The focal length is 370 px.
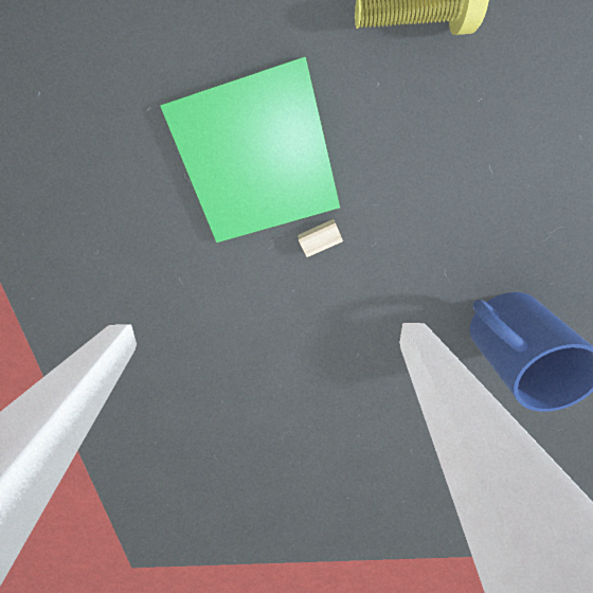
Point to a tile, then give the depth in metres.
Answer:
[255, 150], 0.271 metres

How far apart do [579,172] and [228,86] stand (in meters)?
0.277

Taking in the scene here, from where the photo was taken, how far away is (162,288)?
0.333 m

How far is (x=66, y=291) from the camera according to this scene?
333 millimetres

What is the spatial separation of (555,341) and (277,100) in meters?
0.270

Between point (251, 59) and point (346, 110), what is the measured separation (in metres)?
0.074

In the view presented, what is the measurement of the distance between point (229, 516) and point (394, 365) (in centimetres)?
32.4

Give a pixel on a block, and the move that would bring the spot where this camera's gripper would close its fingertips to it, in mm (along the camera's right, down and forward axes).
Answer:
(320, 237), offset (28, -58, 200)

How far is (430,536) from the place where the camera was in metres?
0.536

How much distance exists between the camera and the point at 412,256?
0.323 meters

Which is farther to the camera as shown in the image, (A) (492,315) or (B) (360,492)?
(B) (360,492)

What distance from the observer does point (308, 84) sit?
0.252 m

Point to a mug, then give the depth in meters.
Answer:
[539,338], 0.285 meters

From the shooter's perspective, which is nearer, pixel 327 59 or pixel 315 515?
pixel 327 59

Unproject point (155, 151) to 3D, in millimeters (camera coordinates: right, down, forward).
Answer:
(-107, -109, 278)

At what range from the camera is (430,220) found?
1.009ft

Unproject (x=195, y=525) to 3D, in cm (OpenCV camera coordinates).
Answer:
(-14.1, 32.0, 51.3)

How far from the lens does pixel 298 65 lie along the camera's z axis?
0.807 feet

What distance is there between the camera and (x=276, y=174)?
0.918ft

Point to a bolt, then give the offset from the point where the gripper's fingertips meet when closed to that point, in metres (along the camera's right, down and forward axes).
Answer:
(424, 11), offset (0.085, -0.183, 0.121)

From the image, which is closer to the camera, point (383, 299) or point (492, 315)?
point (492, 315)
